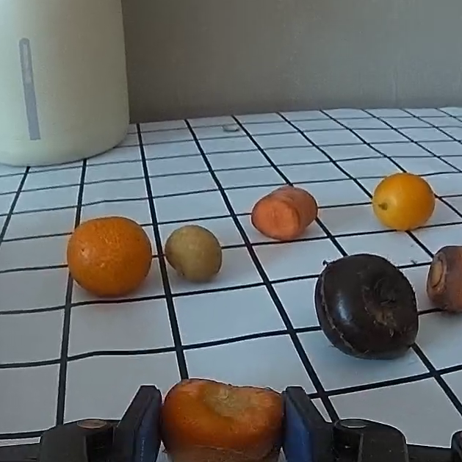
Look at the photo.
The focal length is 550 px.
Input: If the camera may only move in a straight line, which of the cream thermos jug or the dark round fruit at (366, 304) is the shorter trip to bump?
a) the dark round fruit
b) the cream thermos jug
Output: a)
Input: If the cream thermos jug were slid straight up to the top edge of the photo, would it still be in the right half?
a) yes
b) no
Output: b)
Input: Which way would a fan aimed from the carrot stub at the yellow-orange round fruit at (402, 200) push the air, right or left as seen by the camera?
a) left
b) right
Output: b)
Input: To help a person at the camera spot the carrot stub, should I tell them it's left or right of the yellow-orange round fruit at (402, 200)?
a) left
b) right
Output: a)
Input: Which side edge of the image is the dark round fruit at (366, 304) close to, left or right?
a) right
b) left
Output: a)
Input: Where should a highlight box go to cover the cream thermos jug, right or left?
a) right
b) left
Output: b)
